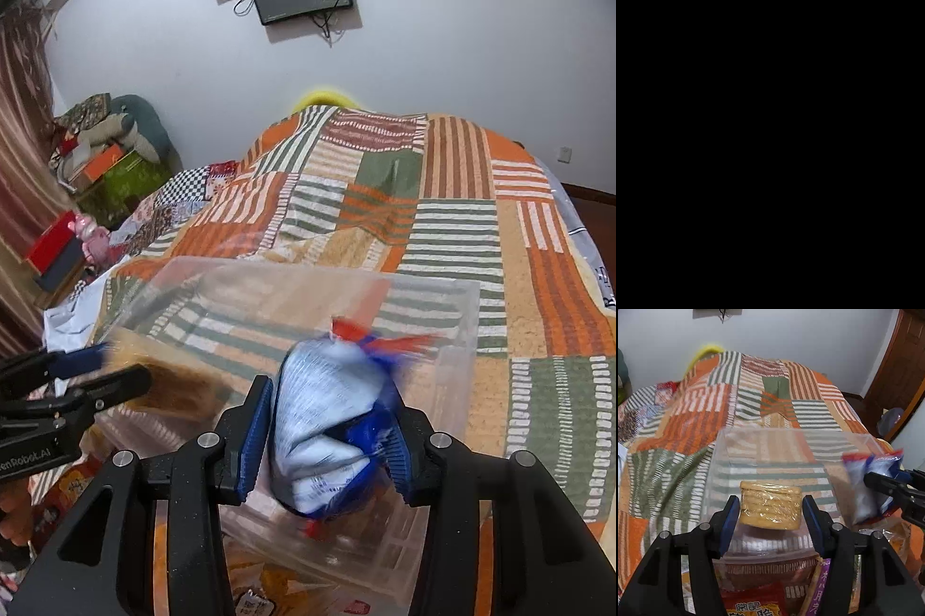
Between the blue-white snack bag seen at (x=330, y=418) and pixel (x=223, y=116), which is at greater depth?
Pixel (x=223, y=116)

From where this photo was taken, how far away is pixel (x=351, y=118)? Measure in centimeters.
51.3 centimetres

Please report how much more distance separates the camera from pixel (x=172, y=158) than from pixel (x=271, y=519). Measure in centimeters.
133.4 centimetres

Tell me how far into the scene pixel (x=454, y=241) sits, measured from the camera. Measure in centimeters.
33.4 centimetres

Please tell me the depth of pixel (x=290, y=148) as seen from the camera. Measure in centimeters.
47.0 centimetres

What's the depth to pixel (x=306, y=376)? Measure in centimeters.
9.8 centimetres

